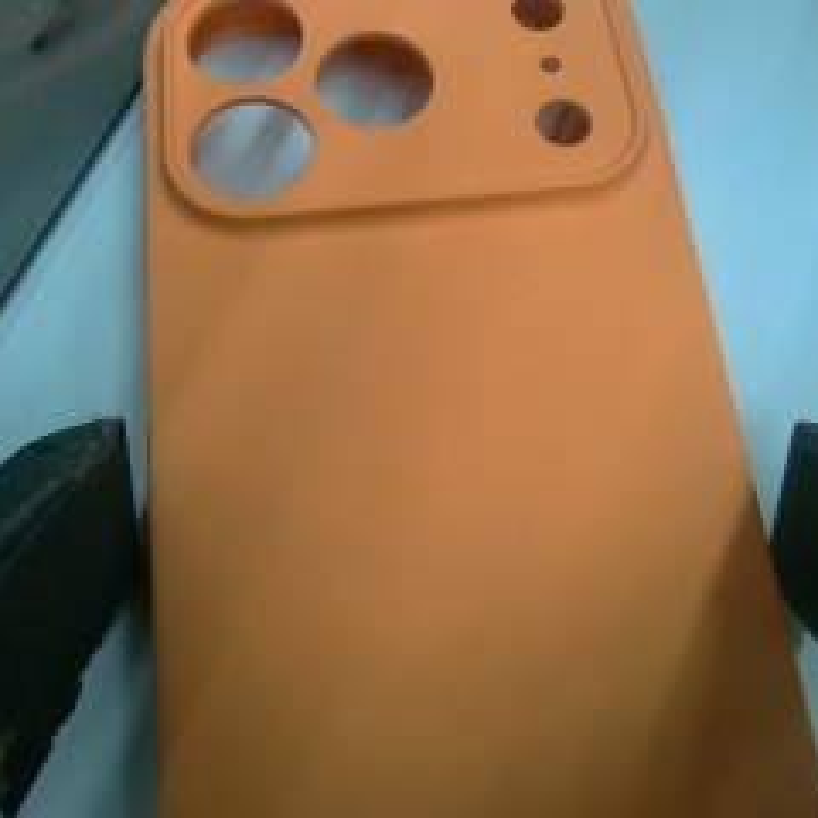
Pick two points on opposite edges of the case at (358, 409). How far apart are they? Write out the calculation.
Actual span: about 6.9 cm
Endpoints: (151, 409), (734, 409)
Span in pixels = 734 - 151 = 583 px
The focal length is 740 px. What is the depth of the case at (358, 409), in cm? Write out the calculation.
Distance = focal length * actual span / span in pixels = 740 * 6.9 / 583 = 8.8 cm
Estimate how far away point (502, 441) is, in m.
0.086
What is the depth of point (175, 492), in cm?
8.5
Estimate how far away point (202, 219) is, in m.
0.095
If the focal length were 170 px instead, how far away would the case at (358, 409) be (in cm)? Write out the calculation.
Distance = focal length * actual span / span in pixels = 170 * 6.9 / 583 = 2.0 cm
